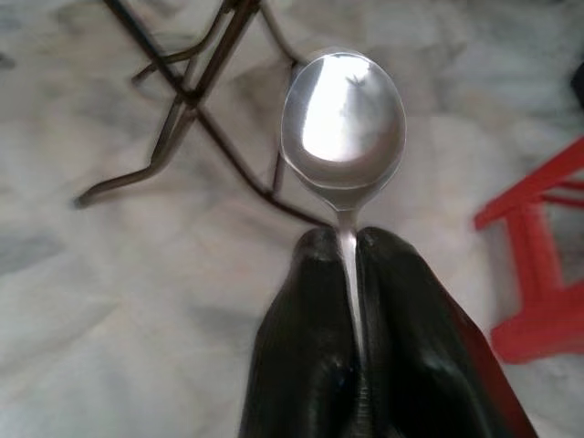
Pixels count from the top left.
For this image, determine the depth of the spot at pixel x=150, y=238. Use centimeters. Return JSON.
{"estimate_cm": 80.7}
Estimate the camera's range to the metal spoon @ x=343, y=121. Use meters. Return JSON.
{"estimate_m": 0.117}
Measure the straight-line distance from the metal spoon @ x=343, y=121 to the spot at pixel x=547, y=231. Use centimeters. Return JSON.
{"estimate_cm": 69.5}
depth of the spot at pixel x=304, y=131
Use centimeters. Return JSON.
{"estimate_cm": 12.0}
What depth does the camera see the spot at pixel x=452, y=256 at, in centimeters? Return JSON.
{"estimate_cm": 83.0}
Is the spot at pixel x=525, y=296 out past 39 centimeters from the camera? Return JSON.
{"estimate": true}
